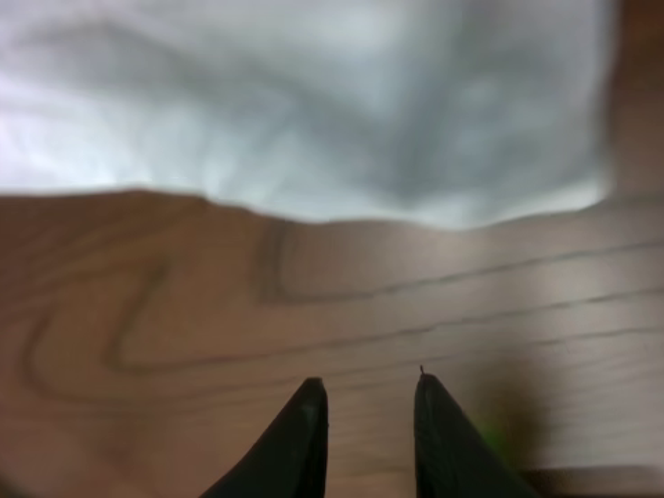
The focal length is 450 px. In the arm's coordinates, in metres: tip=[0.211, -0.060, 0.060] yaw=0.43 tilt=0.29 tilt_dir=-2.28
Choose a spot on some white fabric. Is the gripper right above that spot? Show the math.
White fabric: pixel (305, 109)
Going straight down, the gripper lands at: (427, 236)
Error right in the picture ~ -0.043 m
Error up in the picture ~ 0.042 m
Picture right, in the arm's axes = (cos(yaw), sin(yaw)) = (cos(0.43), sin(0.43)) = (0.909, 0.417)
Picture up, in the arm's axes = (-sin(yaw), cos(yaw)) = (-0.417, 0.909)
Move = error right * picture right + error up * picture up = -0.043 * (0.909, 0.417) + 0.042 * (-0.417, 0.909) = (-0.057, 0.020) m
New position = tip + move = (0.211, -0.060) + (-0.057, 0.020) = (0.154, -0.040) m
Distance to move = sqrt((-0.057)**2 + 0.020**2) = 0.060 m
Lined up (within 0.02 m)? 0.060 >= 0.02, so no
